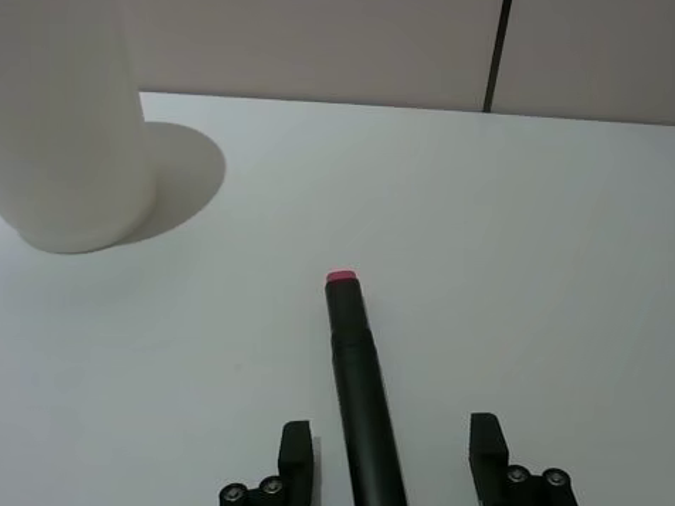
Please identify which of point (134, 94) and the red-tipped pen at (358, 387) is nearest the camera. The red-tipped pen at (358, 387).
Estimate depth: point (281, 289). 23.4 centimetres.
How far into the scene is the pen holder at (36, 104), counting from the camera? 19.0 centimetres.
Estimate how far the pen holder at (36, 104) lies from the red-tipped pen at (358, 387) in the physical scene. 14.0 centimetres.
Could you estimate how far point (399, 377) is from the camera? 20.7 centimetres.
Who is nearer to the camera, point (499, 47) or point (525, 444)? Point (525, 444).
